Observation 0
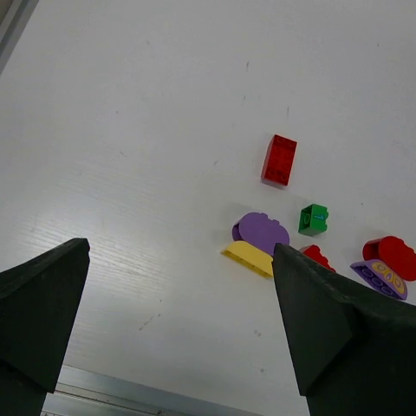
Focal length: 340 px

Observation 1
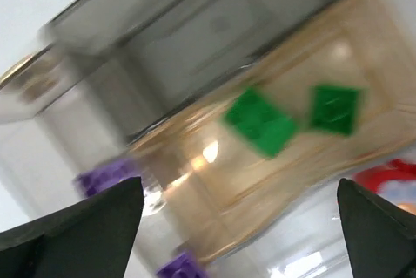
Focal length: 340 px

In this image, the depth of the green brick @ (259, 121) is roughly 22.8 cm.
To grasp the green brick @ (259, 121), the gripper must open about 2.9 cm.
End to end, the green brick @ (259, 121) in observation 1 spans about 4.5 cm.
